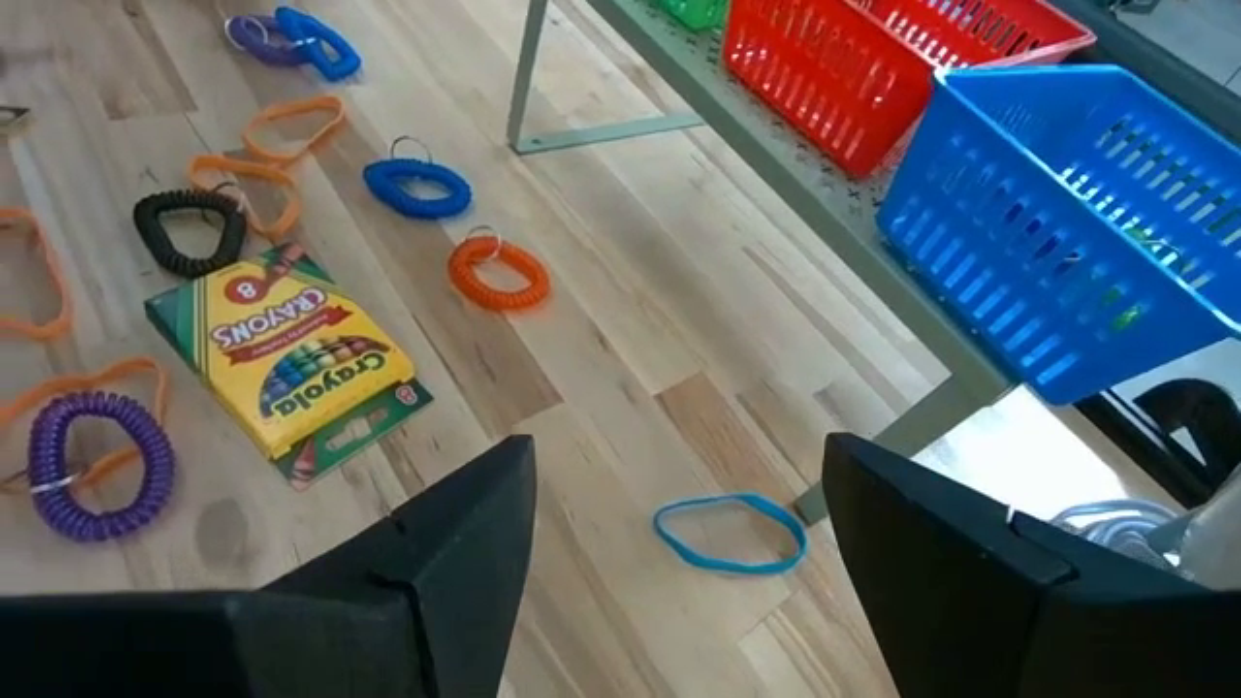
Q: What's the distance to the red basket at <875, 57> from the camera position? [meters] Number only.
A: 0.230
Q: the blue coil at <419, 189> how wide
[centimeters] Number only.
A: 5.8
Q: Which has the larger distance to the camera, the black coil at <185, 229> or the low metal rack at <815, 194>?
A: black coil
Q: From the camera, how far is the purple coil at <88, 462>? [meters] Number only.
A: 0.241
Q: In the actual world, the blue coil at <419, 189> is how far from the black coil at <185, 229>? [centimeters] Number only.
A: 12.5
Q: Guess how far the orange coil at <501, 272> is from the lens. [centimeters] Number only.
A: 36.2
